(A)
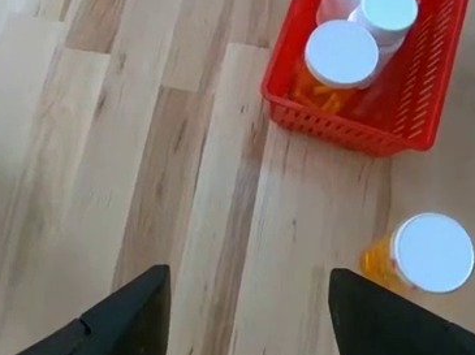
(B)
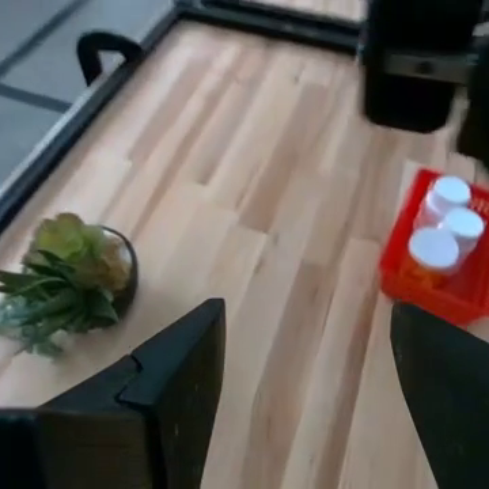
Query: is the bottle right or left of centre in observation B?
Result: right
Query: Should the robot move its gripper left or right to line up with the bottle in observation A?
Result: right
